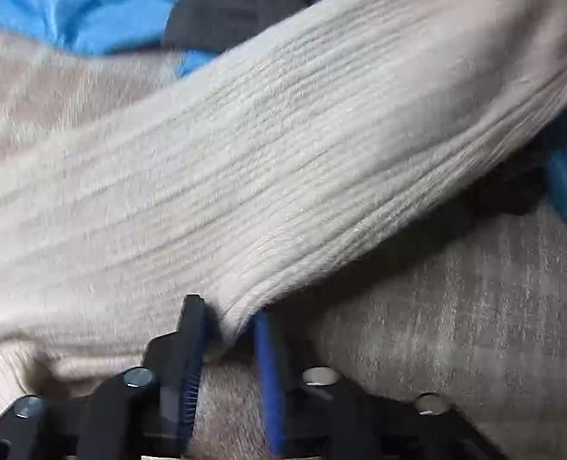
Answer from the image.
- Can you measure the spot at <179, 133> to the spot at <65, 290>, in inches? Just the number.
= 2.7
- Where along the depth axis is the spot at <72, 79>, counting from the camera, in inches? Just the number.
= 5.2
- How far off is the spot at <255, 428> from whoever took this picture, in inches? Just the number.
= 4.6
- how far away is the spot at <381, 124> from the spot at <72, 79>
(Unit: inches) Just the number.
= 5.1
